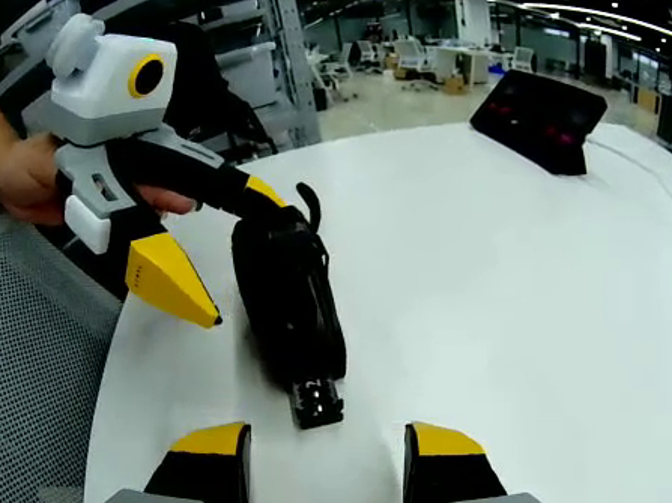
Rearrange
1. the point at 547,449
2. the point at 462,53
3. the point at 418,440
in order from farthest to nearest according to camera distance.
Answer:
the point at 462,53 > the point at 547,449 > the point at 418,440

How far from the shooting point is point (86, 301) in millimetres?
234

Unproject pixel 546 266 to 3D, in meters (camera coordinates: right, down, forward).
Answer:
(0.179, 0.011, 0.228)

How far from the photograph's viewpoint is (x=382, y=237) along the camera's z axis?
280 mm

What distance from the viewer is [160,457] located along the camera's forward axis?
14.2cm

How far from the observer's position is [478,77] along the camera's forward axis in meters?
3.327

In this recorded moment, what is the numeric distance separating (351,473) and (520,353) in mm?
128

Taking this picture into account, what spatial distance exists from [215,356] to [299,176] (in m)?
0.277

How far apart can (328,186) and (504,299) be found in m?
0.237

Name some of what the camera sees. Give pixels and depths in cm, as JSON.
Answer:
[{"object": "tape measure", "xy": [290, 299], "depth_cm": 15.5}]

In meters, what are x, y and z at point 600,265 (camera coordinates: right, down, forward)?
(0.245, 0.009, 0.219)

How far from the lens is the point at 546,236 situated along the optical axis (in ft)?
0.844

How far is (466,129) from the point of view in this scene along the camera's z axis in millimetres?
501

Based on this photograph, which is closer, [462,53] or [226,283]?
[226,283]

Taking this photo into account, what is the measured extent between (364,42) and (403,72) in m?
1.103

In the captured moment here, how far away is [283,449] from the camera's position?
14.7 centimetres

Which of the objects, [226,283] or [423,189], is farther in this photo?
[423,189]

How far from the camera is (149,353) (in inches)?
8.17
